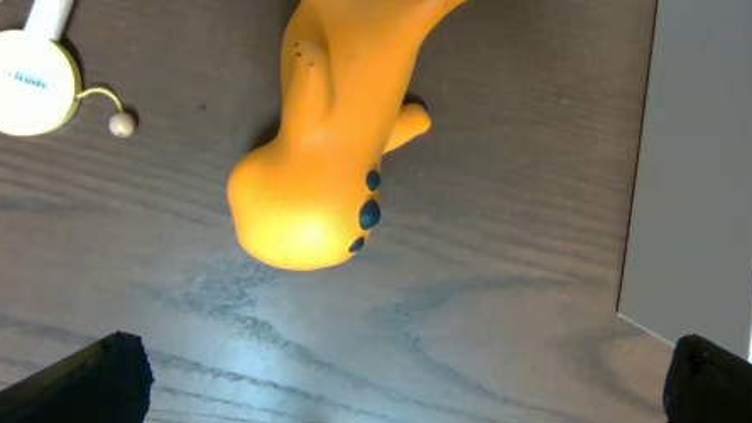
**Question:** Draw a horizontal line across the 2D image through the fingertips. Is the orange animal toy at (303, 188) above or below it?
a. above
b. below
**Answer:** a.

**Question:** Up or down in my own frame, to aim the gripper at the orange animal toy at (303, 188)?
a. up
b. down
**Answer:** b.

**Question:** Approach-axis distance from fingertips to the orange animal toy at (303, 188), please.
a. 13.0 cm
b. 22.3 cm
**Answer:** a.

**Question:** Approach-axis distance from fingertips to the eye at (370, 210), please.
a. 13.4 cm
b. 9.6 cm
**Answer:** a.

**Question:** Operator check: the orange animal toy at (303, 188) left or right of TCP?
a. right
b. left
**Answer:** b.

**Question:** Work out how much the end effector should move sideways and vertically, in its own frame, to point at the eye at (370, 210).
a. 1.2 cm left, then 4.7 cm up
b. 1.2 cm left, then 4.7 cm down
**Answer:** b.

